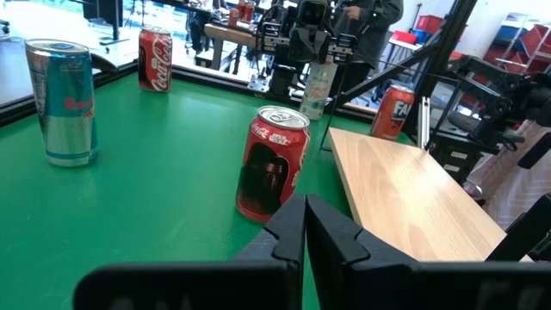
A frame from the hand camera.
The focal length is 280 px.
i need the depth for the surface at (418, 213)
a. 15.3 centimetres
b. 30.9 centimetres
b.
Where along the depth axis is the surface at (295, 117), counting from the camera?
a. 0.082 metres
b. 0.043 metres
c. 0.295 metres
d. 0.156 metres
c.
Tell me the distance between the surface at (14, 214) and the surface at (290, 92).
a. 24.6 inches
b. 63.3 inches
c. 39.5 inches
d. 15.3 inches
a.
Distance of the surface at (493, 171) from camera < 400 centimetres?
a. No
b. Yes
b.
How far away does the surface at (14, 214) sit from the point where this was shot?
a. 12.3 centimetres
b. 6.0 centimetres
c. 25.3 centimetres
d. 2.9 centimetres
c.
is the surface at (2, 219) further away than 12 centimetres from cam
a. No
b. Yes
b.
